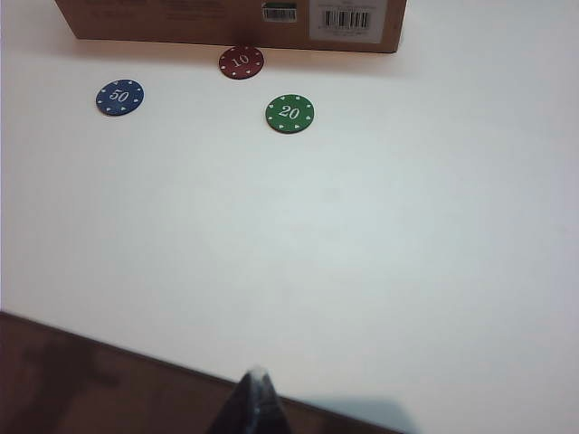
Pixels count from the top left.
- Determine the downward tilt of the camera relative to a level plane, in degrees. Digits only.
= 61
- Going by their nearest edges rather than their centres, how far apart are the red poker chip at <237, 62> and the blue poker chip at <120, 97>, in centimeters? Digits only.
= 7
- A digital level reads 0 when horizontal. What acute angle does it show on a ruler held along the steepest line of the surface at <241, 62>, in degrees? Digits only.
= 1
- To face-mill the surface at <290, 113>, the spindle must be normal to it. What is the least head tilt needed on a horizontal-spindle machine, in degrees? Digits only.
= 89
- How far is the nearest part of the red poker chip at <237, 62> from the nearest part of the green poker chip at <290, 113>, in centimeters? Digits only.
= 4
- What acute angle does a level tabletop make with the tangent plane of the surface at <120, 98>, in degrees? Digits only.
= 1
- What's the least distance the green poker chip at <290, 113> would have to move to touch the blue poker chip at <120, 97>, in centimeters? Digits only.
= 10
